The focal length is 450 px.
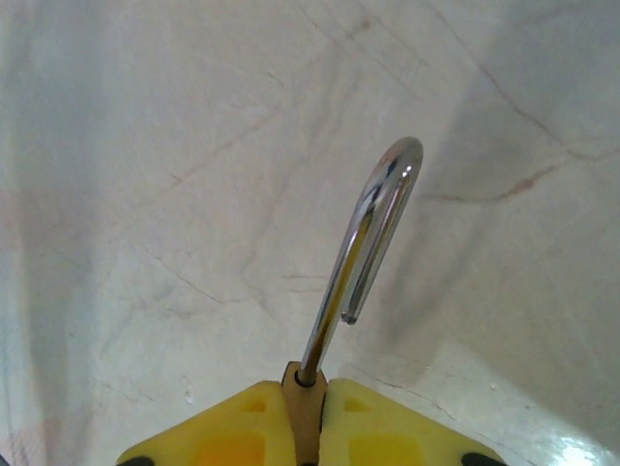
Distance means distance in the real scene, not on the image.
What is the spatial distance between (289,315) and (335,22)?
86 mm

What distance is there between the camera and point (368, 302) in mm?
120

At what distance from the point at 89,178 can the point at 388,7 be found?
7.35 inches

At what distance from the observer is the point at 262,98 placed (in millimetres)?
137

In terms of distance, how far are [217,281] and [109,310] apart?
105 millimetres

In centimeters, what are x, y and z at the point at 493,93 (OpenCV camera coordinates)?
(3.7, -2.8, 9.2)

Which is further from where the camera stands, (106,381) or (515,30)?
(106,381)

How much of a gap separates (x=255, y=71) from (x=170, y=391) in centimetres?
14.7

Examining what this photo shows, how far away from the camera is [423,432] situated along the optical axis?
0.228 feet

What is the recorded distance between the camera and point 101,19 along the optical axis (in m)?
0.200

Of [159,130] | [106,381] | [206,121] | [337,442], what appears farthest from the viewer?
[106,381]

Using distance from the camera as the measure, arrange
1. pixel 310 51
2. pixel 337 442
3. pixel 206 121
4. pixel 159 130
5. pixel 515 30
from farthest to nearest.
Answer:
1. pixel 159 130
2. pixel 206 121
3. pixel 310 51
4. pixel 515 30
5. pixel 337 442

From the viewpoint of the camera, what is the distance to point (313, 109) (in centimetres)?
12.4

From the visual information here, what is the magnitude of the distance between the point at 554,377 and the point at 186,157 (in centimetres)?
13.7

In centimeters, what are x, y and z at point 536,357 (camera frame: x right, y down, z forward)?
(4.7, 2.6, 9.3)

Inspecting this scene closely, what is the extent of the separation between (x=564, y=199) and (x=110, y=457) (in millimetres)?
288

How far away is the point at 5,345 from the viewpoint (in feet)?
1.365

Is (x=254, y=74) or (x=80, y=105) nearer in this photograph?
(x=254, y=74)

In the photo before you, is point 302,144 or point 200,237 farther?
point 200,237

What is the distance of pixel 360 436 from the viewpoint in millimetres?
70

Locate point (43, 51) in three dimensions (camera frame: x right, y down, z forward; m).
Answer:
(-0.153, -0.104, 0.251)

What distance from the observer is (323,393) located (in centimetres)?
8.4

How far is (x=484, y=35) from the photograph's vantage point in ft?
0.302
